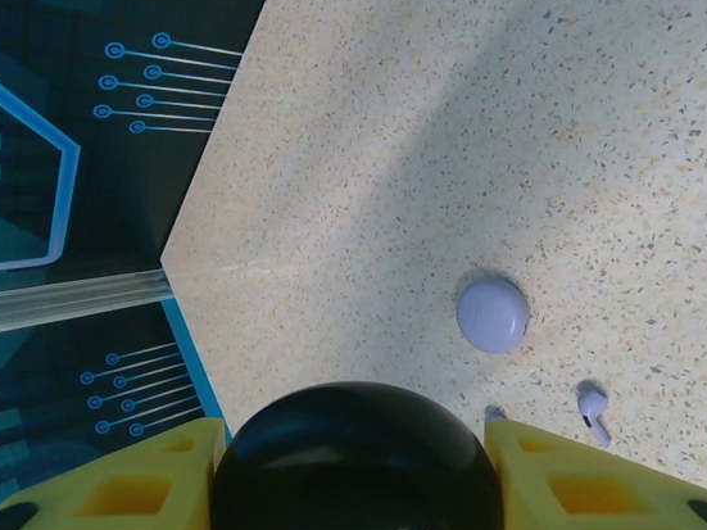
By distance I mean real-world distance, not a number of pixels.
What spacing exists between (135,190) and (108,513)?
2.046ft

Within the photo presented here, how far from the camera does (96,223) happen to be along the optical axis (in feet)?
2.13

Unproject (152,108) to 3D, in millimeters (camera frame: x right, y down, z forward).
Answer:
(-216, -168, 535)

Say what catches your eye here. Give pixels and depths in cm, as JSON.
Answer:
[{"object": "lavender earbud", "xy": [593, 407], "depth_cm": 28.7}, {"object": "round glossy black charging case", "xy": [357, 476], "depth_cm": 7.1}, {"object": "shut lavender case", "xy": [492, 316], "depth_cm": 31.9}]

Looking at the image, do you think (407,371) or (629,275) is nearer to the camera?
(629,275)

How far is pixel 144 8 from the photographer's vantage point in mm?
441

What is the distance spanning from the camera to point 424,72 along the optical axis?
35.6 cm

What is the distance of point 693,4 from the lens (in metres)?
0.23

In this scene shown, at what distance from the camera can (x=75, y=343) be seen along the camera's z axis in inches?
28.20

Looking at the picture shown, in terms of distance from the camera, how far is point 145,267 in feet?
2.59

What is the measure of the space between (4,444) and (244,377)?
304 mm

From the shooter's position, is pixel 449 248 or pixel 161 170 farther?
pixel 161 170

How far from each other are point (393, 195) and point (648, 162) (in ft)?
0.60

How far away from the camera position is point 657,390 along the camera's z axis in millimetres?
270

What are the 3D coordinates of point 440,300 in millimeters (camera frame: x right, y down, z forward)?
(65, 27, 374)

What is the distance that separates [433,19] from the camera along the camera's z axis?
34.5cm

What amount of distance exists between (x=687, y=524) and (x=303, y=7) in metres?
0.47

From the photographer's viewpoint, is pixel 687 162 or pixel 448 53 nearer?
pixel 687 162
